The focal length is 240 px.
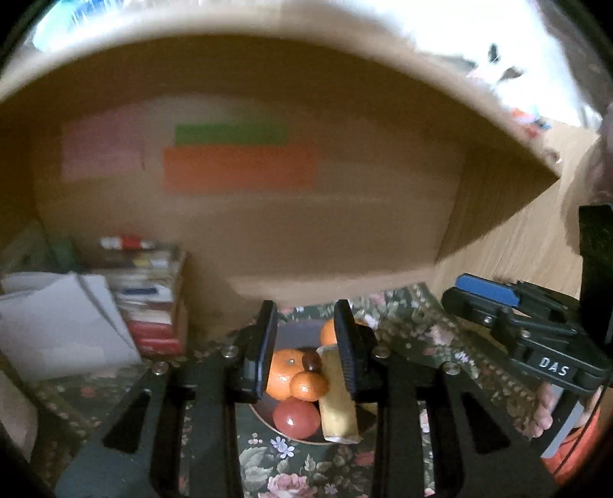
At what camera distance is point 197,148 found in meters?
0.248

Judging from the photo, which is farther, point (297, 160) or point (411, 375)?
point (297, 160)

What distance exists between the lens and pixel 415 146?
13.09 inches

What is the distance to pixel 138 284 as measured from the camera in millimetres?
207

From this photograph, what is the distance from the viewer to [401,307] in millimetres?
432

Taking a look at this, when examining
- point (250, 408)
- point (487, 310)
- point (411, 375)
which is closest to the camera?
point (411, 375)

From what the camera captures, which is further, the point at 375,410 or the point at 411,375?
the point at 375,410

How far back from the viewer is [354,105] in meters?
0.275

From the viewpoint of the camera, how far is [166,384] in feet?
0.188

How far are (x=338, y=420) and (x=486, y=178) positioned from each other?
0.449 meters

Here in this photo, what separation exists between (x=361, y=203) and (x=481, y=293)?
240mm

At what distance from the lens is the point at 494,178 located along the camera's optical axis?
31.1 cm

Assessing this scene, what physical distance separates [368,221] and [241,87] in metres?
0.278

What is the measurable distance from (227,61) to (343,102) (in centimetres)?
16.2

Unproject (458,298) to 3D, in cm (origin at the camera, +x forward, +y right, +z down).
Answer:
(13.0, 10.1, 3.4)

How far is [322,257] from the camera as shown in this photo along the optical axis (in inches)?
15.09

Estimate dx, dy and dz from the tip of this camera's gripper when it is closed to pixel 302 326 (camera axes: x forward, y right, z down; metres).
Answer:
(0.208, -0.005, 0.084)

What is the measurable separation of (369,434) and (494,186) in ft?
1.442

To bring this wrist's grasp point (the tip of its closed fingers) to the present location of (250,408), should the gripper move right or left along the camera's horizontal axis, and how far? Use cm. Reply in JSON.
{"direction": "left", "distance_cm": 6.4}

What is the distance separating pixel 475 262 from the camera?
0.372 meters

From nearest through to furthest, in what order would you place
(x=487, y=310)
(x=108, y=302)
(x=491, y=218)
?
(x=487, y=310), (x=108, y=302), (x=491, y=218)

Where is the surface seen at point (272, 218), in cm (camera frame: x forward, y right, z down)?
(32.6, -4.8, -4.0)

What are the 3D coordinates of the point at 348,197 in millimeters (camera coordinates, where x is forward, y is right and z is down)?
(345, 64, -76)

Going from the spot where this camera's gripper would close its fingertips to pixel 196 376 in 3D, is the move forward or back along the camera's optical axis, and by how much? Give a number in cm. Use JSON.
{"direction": "back", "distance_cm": 6.5}

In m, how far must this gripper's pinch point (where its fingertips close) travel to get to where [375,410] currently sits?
0.180

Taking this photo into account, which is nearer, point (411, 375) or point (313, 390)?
point (411, 375)

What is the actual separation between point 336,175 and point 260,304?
24.2 cm
